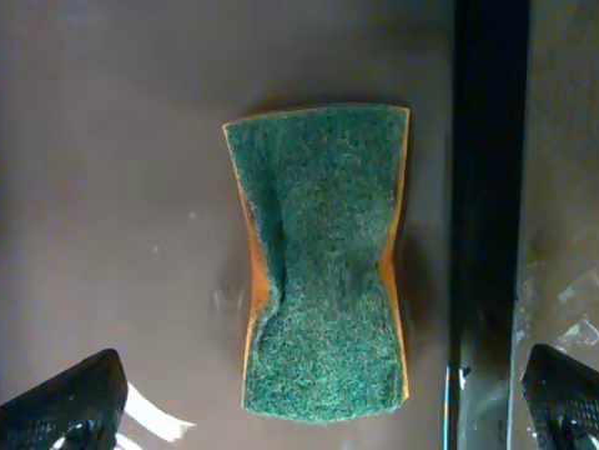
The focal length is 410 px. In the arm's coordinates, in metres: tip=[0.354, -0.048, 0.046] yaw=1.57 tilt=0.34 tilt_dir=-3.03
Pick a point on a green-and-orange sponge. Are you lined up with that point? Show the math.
Green-and-orange sponge: at (327, 264)
Spot straight below the gripper: (329, 325)
Offset right in the picture ≈ 0.000 m
Offset up in the picture ≈ 0.019 m
Picture right, in the arm's axes = (cos(yaw), sin(yaw)) = (cos(1.57), sin(1.57)) = (0.001, 1.000)
Picture up, in the arm's axes = (-sin(yaw), cos(yaw)) = (-1.000, 0.001)
Move = offset right * picture right + offset up * picture up = 0.000 * (0.001, 1.000) + 0.019 * (-1.000, 0.001) = (-0.019, 0.000) m
Goal = tip + move = (0.354, -0.048) + (-0.019, 0.000) = (0.335, -0.048) m
Length of the move = sqrt((-0.019)^2 + 0.000^2) = 0.019 m
Lined up (within 0.02 m)? 0.019 < 0.02, so yes
